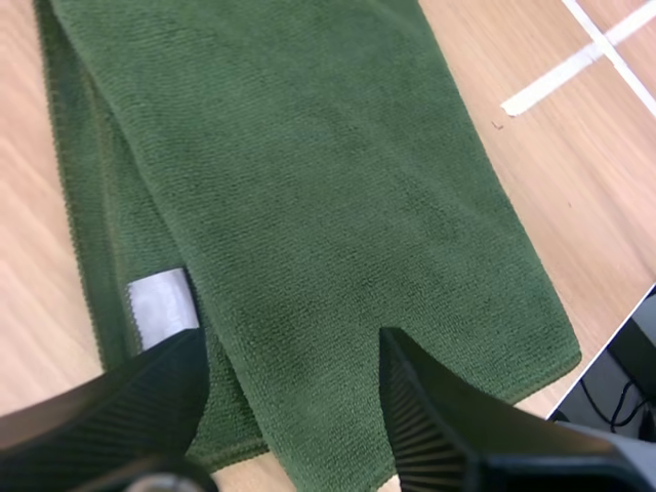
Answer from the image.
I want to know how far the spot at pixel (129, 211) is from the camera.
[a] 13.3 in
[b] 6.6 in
b
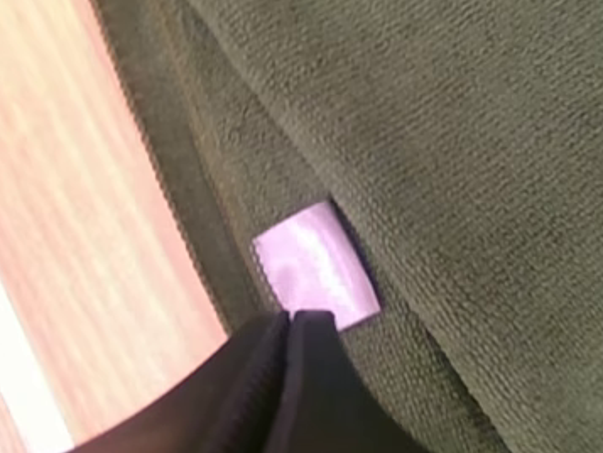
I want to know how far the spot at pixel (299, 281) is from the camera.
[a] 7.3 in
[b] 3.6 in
a
